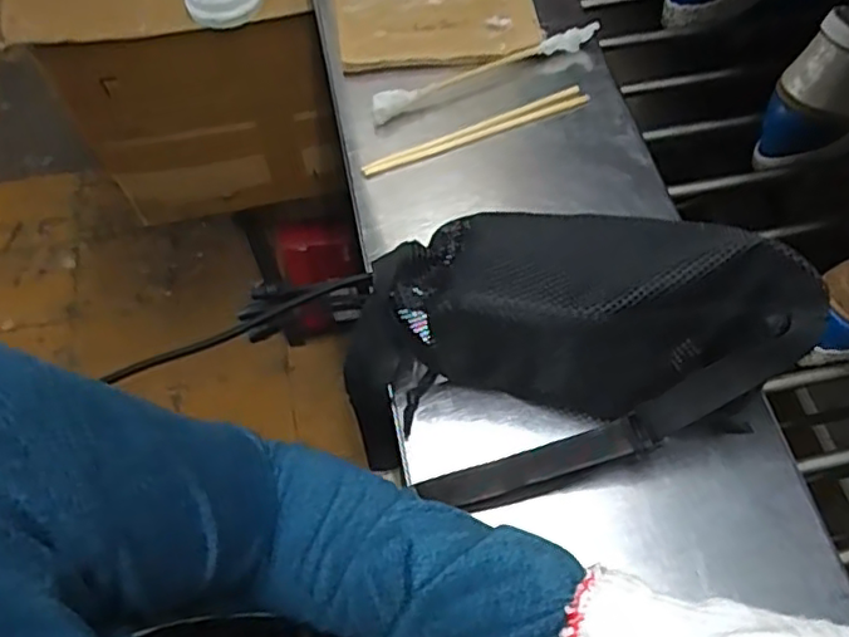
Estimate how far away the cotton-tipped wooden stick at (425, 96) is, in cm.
59.9
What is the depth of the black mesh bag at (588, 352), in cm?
43.5
